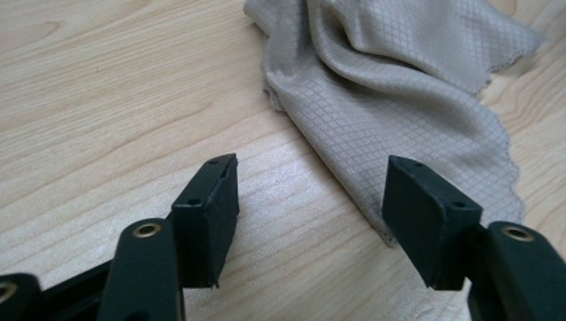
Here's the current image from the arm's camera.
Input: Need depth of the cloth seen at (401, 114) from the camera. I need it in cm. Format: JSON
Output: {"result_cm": 11.2}
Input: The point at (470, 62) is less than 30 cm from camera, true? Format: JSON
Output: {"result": true}
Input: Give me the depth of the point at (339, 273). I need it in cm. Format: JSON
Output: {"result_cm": 9.7}
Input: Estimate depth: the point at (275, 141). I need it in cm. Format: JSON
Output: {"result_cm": 12.4}
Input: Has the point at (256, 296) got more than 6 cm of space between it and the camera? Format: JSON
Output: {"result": true}
